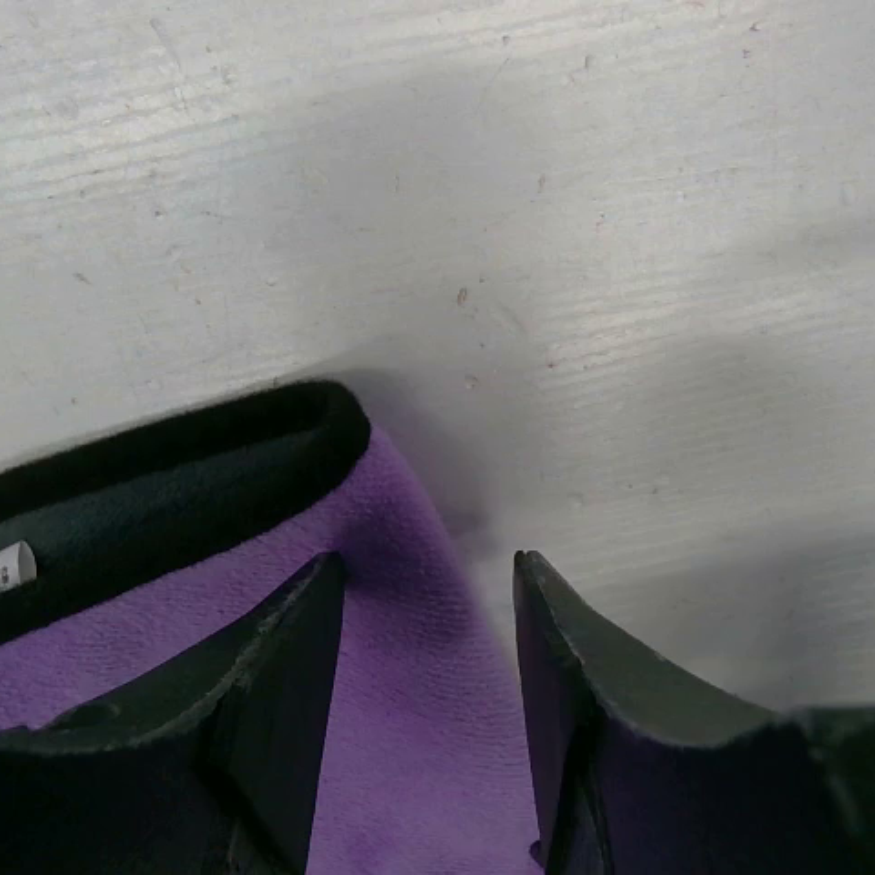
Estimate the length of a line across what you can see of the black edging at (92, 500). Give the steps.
Physical size: about 3.4 cm
Edge pixels: (69, 449), (132, 587)
Size in the image = sqrt((132 - 69)^2 + (587 - 449)^2) = 152 px
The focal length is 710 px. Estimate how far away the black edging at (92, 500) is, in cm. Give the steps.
Distance from the camera = focal length * physical size / size in the image = 710 * 3.4 / 152 = 15.9 cm
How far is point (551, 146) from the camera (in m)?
0.136
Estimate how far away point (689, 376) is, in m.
0.156
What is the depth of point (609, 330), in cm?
15.1
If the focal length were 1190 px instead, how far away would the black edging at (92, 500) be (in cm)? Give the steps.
Distance from the camera = focal length * physical size / size in the image = 1190 * 3.4 / 152 = 26.6 cm
